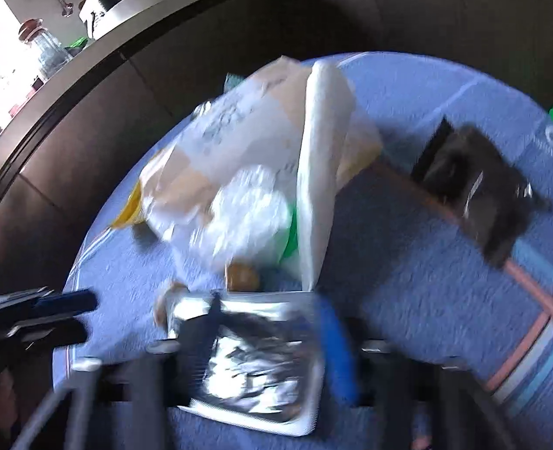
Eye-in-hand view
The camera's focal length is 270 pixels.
[INFO] straight-line distance the spot at pixel column 105, row 245 to the spot at pixel column 424, row 220 (cm): 31.6
[INFO] more remote of the spot at pixel column 437, row 69 and the spot at pixel column 265, row 145: spot at pixel column 437, row 69
[INFO] the spot at pixel column 173, row 48 compared to the spot at pixel column 140, row 430, nearer: spot at pixel column 140, row 430
[INFO] est. distance the spot at pixel column 140, row 430 to the spot at pixel column 437, row 69 (cm): 33.3
[INFO] range to the spot at pixel column 105, row 245 (cm): 26.9
[INFO] the spot at pixel column 159, row 80 z-depth (cm): 52.5
[INFO] point-to-point distance the spot at pixel column 173, row 48–the spot at pixel column 159, row 80 (cm): 9.6
